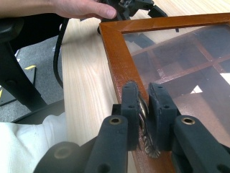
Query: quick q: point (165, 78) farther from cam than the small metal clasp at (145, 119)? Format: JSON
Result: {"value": true}
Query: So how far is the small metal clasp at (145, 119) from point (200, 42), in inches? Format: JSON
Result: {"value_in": 6.8}
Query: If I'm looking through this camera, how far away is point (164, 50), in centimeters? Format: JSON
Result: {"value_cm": 20.2}
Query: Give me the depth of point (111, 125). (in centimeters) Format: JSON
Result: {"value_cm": 6.8}
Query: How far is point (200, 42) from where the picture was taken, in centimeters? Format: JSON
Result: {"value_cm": 21.2}
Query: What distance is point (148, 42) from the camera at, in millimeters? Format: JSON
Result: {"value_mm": 212}
